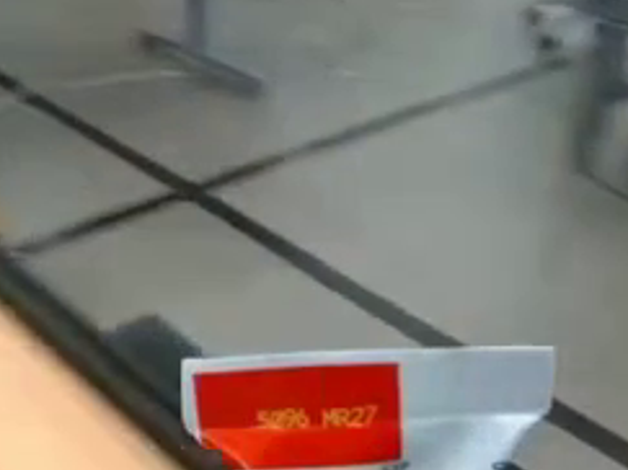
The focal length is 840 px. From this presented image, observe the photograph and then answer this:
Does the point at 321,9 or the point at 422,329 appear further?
the point at 321,9

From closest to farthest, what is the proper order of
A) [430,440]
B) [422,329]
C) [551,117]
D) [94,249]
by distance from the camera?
[430,440] → [422,329] → [94,249] → [551,117]

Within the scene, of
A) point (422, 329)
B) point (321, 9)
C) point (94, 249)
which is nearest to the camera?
point (422, 329)

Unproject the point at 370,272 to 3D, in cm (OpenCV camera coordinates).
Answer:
(13.7, 9.6, 208.0)

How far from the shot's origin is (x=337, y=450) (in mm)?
79

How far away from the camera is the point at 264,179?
8.164ft

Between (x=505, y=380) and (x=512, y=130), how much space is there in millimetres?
2924

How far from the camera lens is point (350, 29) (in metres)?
3.734

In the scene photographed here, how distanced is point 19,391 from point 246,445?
14.23 inches

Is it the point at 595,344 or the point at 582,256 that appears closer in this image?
the point at 595,344

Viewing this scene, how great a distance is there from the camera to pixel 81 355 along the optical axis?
0.417 metres

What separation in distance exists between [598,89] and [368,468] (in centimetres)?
273.8

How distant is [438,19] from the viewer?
3.948 meters

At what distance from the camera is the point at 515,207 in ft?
7.991

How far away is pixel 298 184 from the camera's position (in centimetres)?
247.0

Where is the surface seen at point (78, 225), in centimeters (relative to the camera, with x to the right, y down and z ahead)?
(-62.1, -2.2, 218.1)

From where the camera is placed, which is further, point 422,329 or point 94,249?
point 94,249

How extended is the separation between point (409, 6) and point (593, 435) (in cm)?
284.6

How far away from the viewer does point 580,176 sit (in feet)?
8.685

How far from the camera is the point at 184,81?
10.228ft

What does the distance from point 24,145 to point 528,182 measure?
1544 mm

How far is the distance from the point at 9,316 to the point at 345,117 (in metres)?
2.524

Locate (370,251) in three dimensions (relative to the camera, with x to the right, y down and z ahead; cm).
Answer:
(14.2, 4.7, 216.7)
